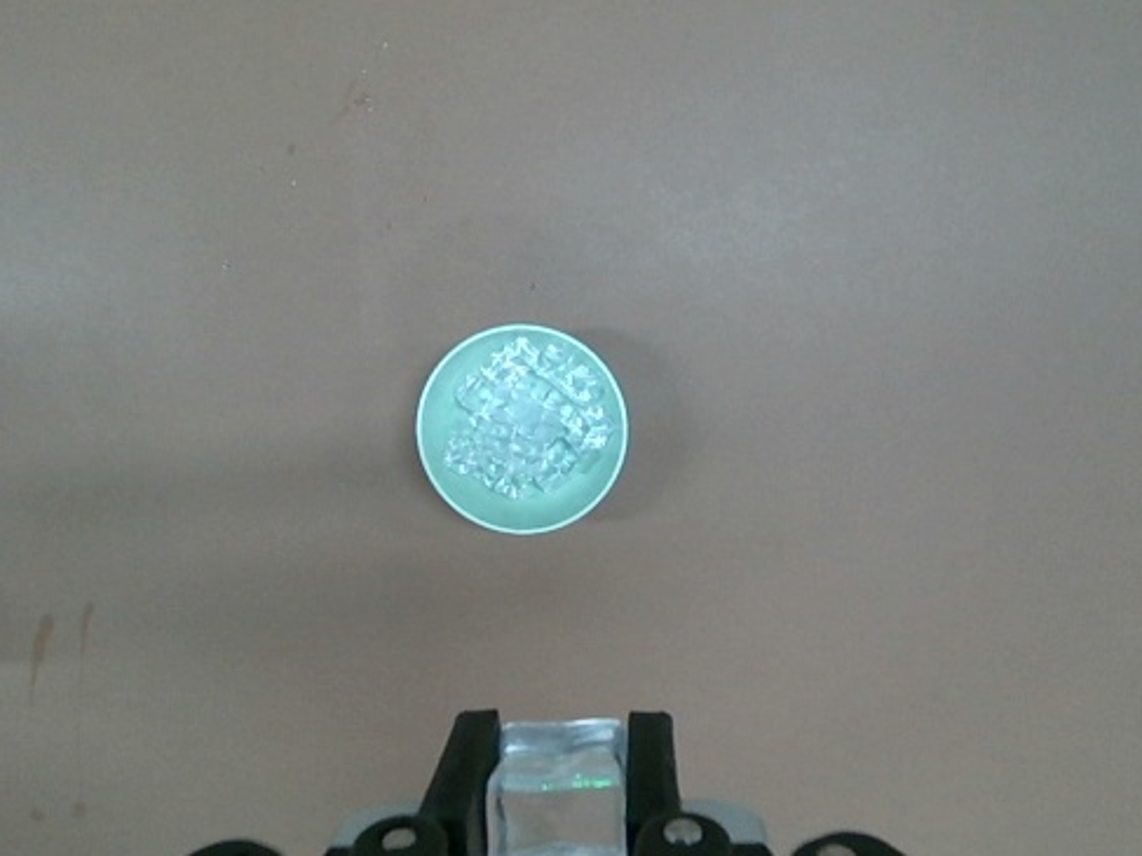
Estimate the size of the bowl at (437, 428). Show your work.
True span ≈ 13.6 cm
Opposite edges: (416, 429), (627, 429)
Span in the image = 627 - 416 = 211 px
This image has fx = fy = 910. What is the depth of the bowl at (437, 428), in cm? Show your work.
Depth = focal length * true span / span in the image = 910 * 13.6 / 211 = 58.7 cm
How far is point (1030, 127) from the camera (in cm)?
60.2
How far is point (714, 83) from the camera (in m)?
0.598
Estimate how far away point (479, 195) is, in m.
0.608
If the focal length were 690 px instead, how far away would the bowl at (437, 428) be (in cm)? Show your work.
Depth = focal length * true span / span in the image = 690 * 13.6 / 211 = 44.5 cm
